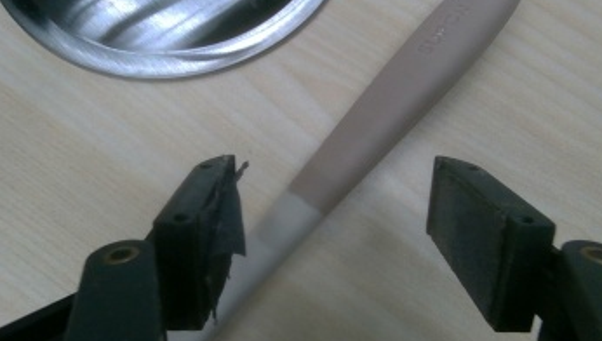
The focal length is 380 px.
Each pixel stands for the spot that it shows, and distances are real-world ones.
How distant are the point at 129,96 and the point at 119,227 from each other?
0.048m

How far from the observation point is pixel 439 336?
13.1 centimetres

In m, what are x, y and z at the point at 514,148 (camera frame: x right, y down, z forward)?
(0.080, -0.008, 0.142)

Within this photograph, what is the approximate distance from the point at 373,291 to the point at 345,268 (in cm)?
1.2

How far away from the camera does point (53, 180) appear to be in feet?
0.444

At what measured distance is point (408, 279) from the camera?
13.3 cm

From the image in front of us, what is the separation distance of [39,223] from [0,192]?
1.9 cm

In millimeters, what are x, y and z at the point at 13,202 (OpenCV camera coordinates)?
(-103, 11, 134)

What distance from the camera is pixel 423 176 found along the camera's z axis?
0.457ft

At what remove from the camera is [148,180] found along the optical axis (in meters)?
0.136

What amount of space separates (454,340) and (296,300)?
0.056 m

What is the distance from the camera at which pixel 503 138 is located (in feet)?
0.467

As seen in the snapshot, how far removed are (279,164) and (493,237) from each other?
3.18 inches

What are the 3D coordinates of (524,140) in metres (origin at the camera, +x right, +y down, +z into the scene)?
(0.085, -0.012, 0.142)

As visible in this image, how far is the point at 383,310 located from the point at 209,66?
108mm

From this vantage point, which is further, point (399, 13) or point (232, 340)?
point (399, 13)

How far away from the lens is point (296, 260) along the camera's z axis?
133 millimetres

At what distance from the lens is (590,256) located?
0.211 ft

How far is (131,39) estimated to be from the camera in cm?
14.1
